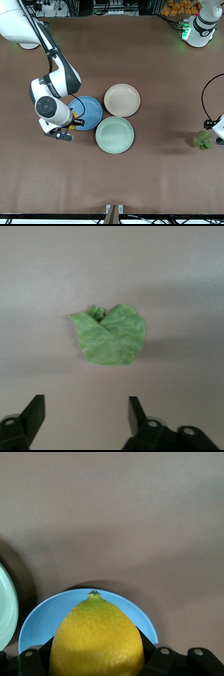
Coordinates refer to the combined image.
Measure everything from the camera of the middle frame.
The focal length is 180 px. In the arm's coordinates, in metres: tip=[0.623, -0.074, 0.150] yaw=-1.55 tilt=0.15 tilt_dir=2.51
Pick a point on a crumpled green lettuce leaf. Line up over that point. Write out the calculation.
Crumpled green lettuce leaf: pixel (110, 336)
Going straight down, the gripper lands at: (99, 358)
Gap right in the picture ≈ 0.018 m
Gap up in the picture ≈ 0.040 m
Picture right, in the arm's axes = (cos(yaw), sin(yaw)) = (cos(-1.55), sin(-1.55)) = (0.021, -1.000)
Picture up, in the arm's axes = (-sin(yaw), cos(yaw)) = (1.000, 0.021)
Move = gap right × picture right + gap up × picture up = 0.018 × (0.021, -1.000) + 0.040 × (1.000, 0.021) = (0.040, -0.017) m
New position = tip + move = (0.623, -0.074) + (0.040, -0.017) = (0.663, -0.091) m
Distance to move = √(0.040² + (-0.017)²) = 0.043 m
Lined up before the move (within 0.02 m)? 0.043 ≥ 0.02, so no
